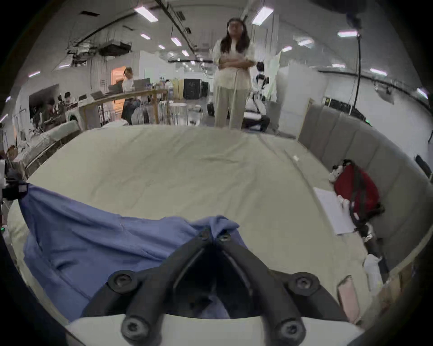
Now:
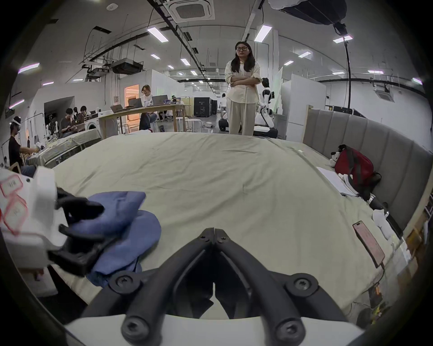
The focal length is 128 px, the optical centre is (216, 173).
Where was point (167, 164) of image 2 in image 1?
[120, 187]
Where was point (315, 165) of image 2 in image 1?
[312, 185]
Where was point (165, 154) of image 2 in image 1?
[123, 166]
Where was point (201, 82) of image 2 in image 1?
[193, 62]
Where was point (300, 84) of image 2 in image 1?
[299, 72]
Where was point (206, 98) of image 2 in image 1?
[197, 80]
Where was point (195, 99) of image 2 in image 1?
[185, 80]
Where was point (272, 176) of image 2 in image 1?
[253, 212]
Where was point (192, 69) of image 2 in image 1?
[184, 50]
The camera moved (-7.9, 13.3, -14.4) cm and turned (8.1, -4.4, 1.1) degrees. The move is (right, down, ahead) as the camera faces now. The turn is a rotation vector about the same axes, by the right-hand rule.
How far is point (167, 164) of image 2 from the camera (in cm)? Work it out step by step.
Same point in image 1: (120, 187)
Lens distortion: too large to triangulate
Depth ~ 48.6 cm
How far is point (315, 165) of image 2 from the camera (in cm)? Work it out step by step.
Same point in image 1: (312, 185)
Lens distortion: too large to triangulate
Depth ~ 52.9 cm
